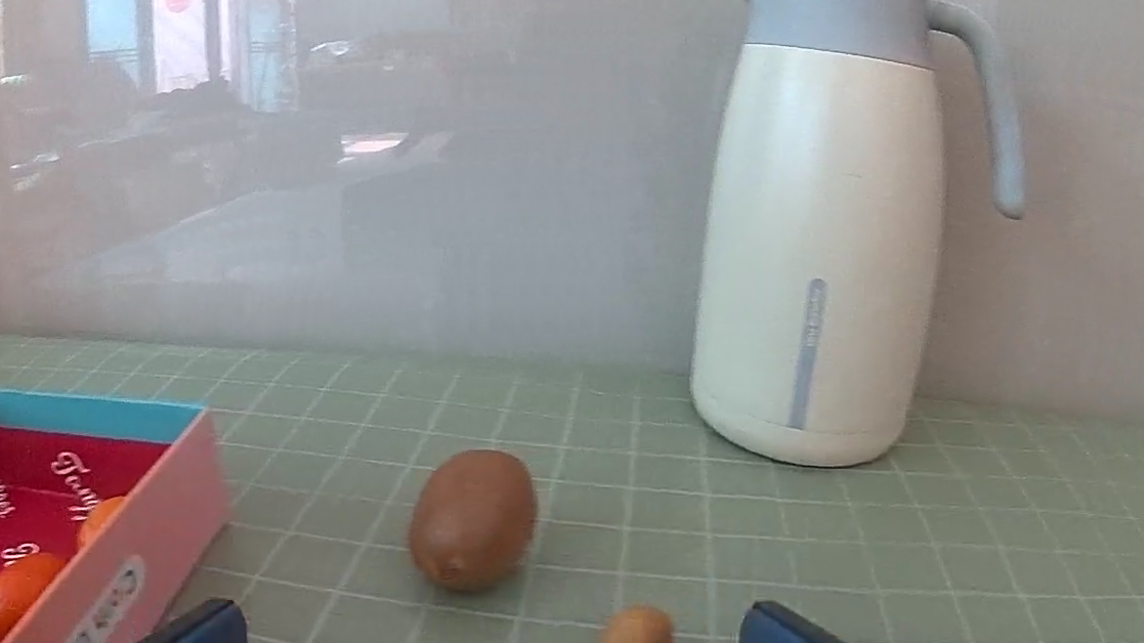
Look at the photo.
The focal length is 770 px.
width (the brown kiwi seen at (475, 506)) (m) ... 0.044
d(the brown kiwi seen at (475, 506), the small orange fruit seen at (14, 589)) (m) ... 0.169
